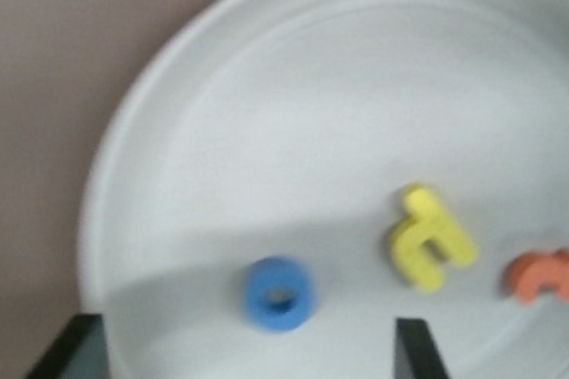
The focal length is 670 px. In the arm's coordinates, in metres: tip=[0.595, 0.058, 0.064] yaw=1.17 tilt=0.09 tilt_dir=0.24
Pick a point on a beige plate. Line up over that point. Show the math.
Beige plate: pixel (257, 86)
Spot straight below the gripper: (253, 249)
Error right in the image ≈ 0.002 m
Error up in the image ≈ 0.056 m
Image right, in the arm's axes = (cos(yaw), sin(yaw)) = (cos(1.17), sin(1.17)) = (0.390, 0.921)
Image up, in the arm's axes = (-sin(yaw), cos(yaw)) = (-0.921, 0.390)
Move = error right × image right + error up × image up = 0.002 × (0.390, 0.921) + 0.056 × (-0.921, 0.390) = (-0.051, 0.024) m
Goal = tip + move = (0.595, 0.058) + (-0.051, 0.024) = (0.544, 0.082) m
Length of the move = √((-0.051)² + 0.024²) = 0.056 m
Lined up to begin with (within 0.02 m)? 0.056 ≥ 0.02, so no
